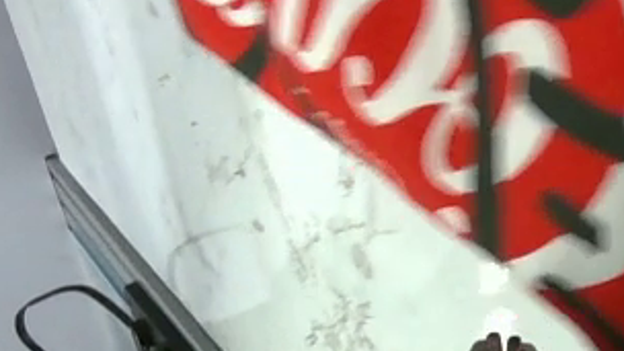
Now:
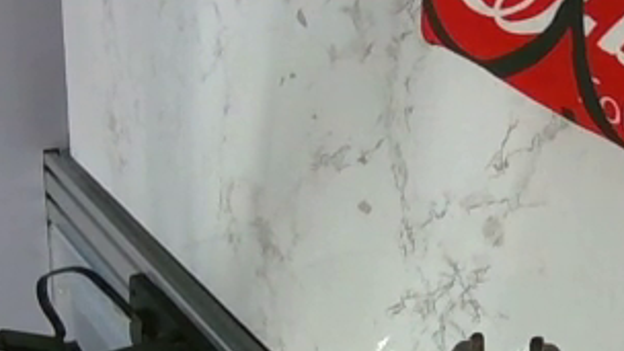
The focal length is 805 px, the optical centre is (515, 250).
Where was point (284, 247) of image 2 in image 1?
[214, 264]
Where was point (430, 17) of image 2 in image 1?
[181, 8]
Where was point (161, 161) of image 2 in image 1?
[113, 169]
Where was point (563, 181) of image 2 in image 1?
[404, 204]
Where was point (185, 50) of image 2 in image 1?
[91, 51]
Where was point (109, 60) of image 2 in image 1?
[51, 65]
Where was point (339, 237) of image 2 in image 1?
[249, 257]
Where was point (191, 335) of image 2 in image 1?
[178, 348]
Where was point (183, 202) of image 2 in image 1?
[138, 212]
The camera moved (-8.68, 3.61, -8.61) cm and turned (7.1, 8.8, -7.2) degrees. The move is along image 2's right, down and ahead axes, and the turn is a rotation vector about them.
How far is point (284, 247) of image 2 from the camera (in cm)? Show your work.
Same point in image 1: (214, 264)
Lens distortion: small
With the camera's turn undone = (214, 264) rotated by (-7.1, -8.8, 7.2) degrees = (55, 320)
Parallax in x = 55 − 284 = -229 px
Pixels from centre = 55 − 515 = -460 px
Depth = (focal length × move right − pixels from centre × move ahead) ÷ parallax = (805 × (-8.68) − (-460) × (-8.61)) ÷ (-229) = (-6987.4 − 3960.6) ÷ (-229) = -10948 ÷ (-229) = 47.8 cm
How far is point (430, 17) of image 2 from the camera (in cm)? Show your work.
Same point in image 1: (181, 8)
Lens distortion: small
With the camera's turn undone = (181, 8) rotated by (-7.1, -8.8, 7.2) degrees = (69, 50)
Parallax in x = 69 − 430 = -361 px
Pixels from centre = 69 − 515 = -446 px
Depth = (focal length × move right − pixels from centre × move ahead) ÷ parallax = (805 × (-8.68) − (-446) × (-8.61)) ÷ (-361) = (-6987.4 − 3840.06) ÷ (-361) = -10827.46 ÷ (-361) = 30.0 cm
